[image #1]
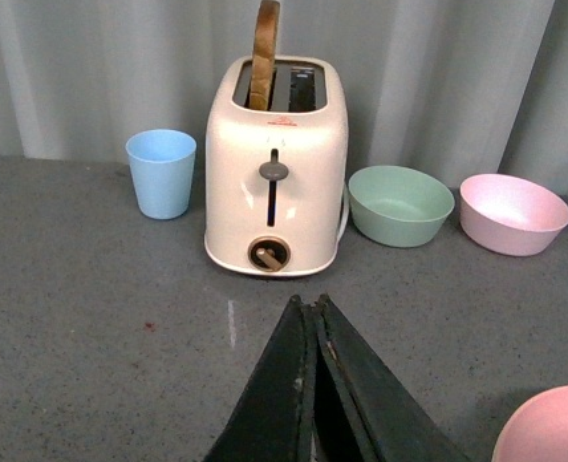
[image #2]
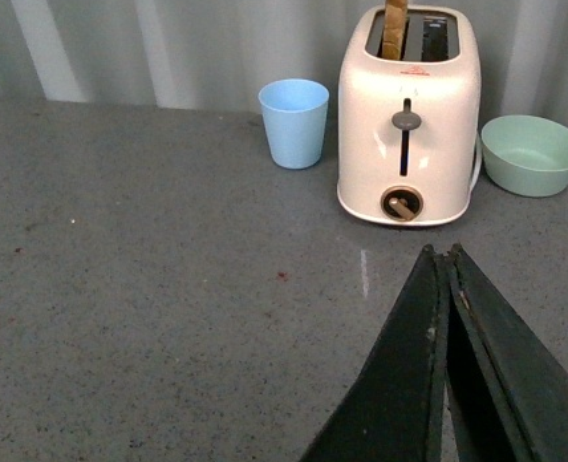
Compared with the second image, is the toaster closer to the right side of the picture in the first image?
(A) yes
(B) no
(B) no
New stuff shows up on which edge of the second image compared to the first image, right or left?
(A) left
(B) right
(A) left
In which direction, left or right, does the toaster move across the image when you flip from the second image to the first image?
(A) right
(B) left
(B) left
